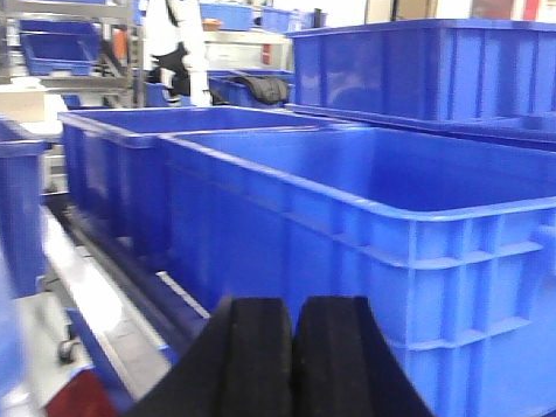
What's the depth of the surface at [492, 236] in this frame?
approx. 339 millimeters
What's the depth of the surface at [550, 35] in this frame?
approx. 923 millimeters
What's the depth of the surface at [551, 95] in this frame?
approx. 976 millimeters
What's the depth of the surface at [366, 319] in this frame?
approx. 107 millimeters
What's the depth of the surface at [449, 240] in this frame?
approx. 327 millimeters
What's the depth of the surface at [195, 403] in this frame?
approx. 85 millimeters
